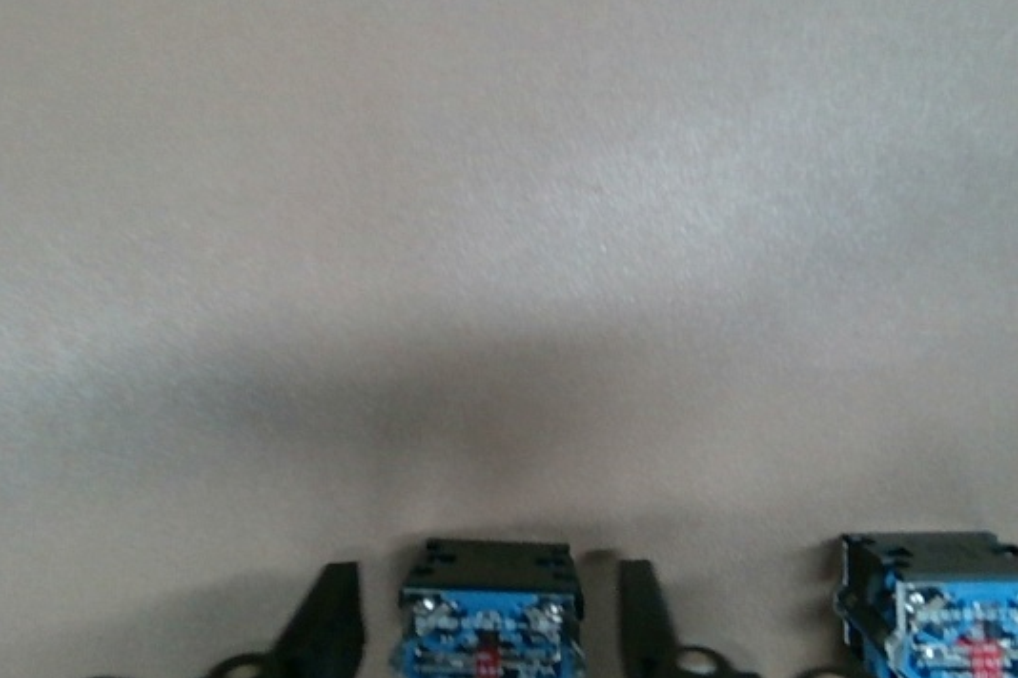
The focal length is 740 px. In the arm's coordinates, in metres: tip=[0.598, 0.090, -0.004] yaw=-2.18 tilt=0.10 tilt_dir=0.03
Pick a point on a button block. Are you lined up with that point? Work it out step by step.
Button block: at (488, 646)
Going straight down, the gripper lands at: (488, 595)
Offset right in the image ≈ 0.004 m
Offset up in the image ≈ 0.001 m
Image right, in the arm's axes = (cos(yaw), sin(yaw)) = (cos(-2.18), sin(-2.18)) = (-0.572, -0.820)
Image up, in the arm's axes = (-sin(yaw), cos(yaw)) = (0.820, -0.572)
Move = offset right × image right + offset up × image up = 0.004 × (-0.572, -0.820) + 0.001 × (0.820, -0.572) = (-0.001, -0.004) m
New position = tip + move = (0.598, 0.090) + (-0.001, -0.004) = (0.597, 0.086) m
Distance to move = √((-0.001)² + (-0.004)²) = 0.004 m
Lined up (within 0.02 m)? 0.004 < 0.02, so yes
